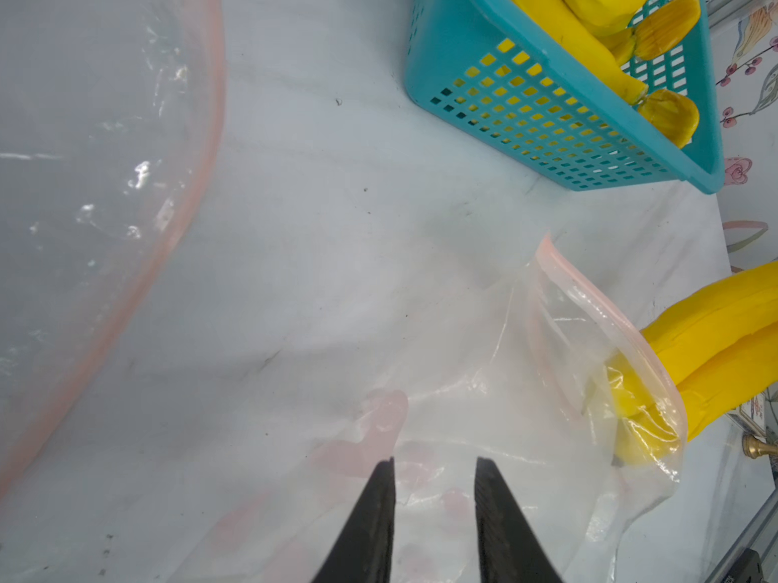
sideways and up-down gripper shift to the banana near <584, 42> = right: 0.105 m, up: 0.126 m
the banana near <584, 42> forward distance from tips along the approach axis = 0.226 m
